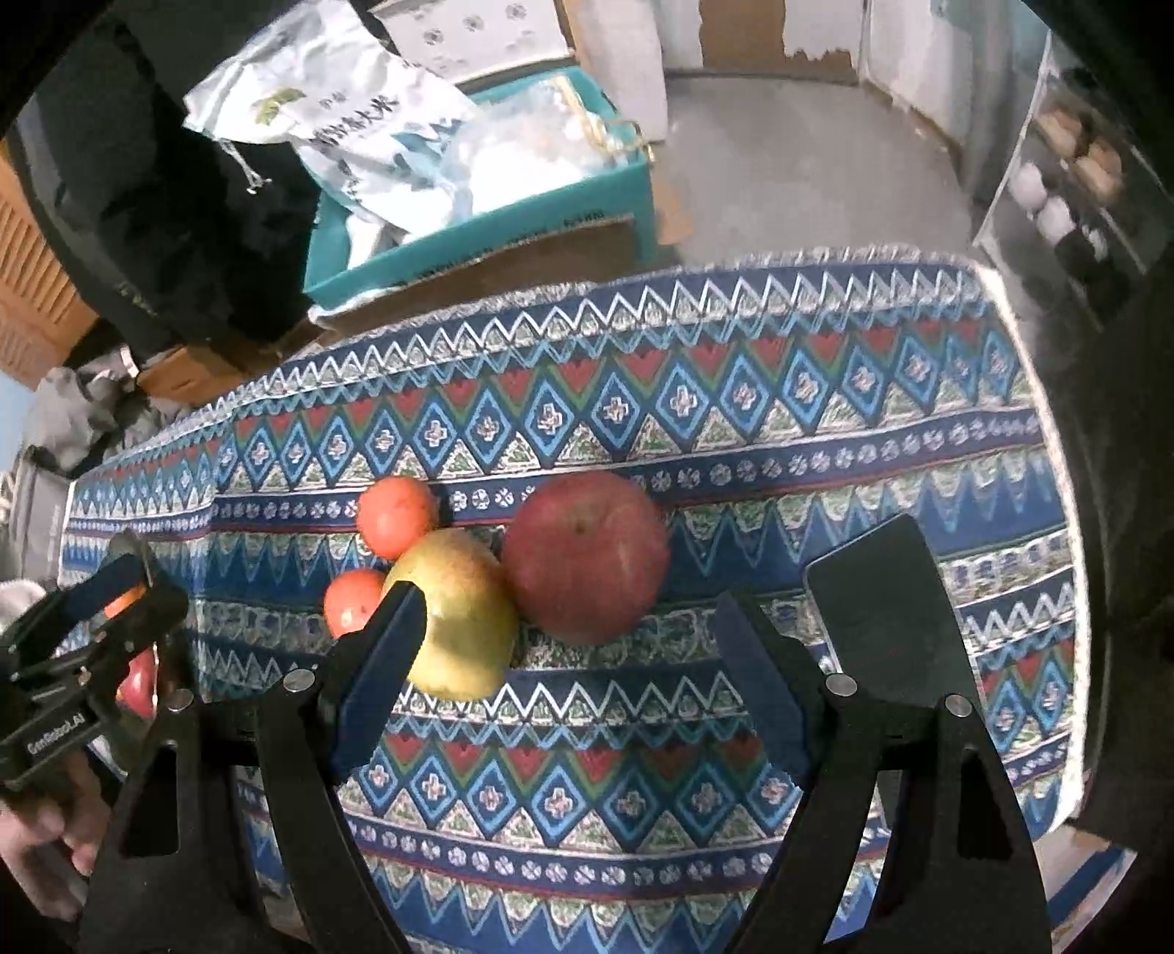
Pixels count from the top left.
### In the camera's frame, with x right, y down, z forward, what is the (x, y, z) position of the yellow pear in millimetres?
(-39, 63, 170)

### Estimate the camera-relative 3D coordinates of the red apple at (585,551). Units: millimetres. Axes: x right, y down, z forward.
(7, 29, 171)

